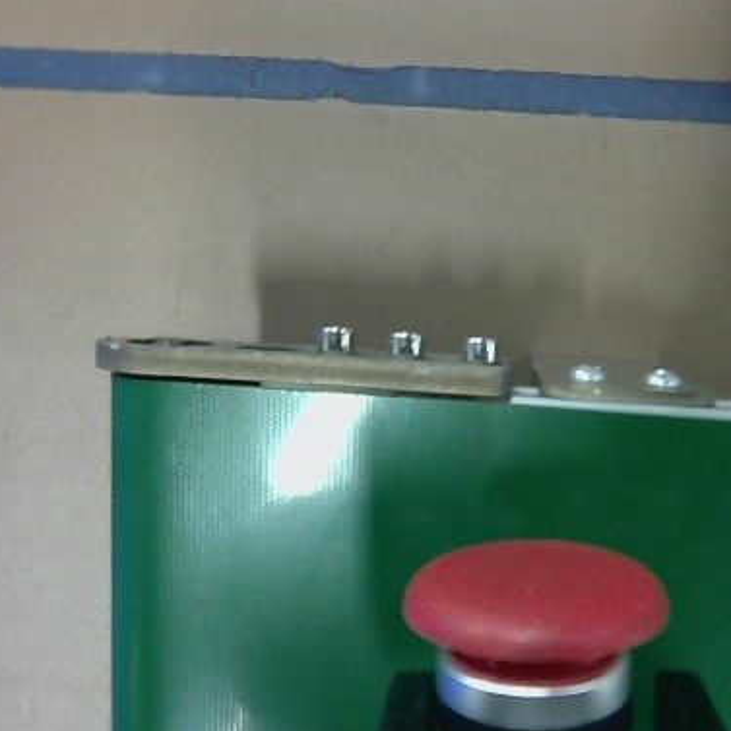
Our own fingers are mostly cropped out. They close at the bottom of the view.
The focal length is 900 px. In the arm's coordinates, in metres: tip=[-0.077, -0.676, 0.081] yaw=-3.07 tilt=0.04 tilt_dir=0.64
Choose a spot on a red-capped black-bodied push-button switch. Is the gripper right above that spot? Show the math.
Red-capped black-bodied push-button switch: pixel (538, 603)
Going straight down, the gripper lands at: (557, 722)
Error right in the image ≈ -0.004 m
Error up in the image ≈ 0.027 m
Image right, in the arm's axes = (cos(yaw), sin(yaw)) = (cos(-3.07), sin(-3.07)) = (-0.997, -0.072)
Image up, in the arm's axes = (-sin(yaw), cos(yaw)) = (0.072, -0.997)
Move = error right · image right + error up · image up = -0.004 · (-0.997, -0.072) + 0.027 · (0.072, -0.997) = (0.006, -0.027) m
Goal = tip + move = (-0.077, -0.676) + (0.006, -0.027) = (-0.071, -0.703) m
Distance to move = √(0.006² + (-0.027)²) = 0.028 m
Lined up (within 0.02 m)? 0.028 ≥ 0.02, so no
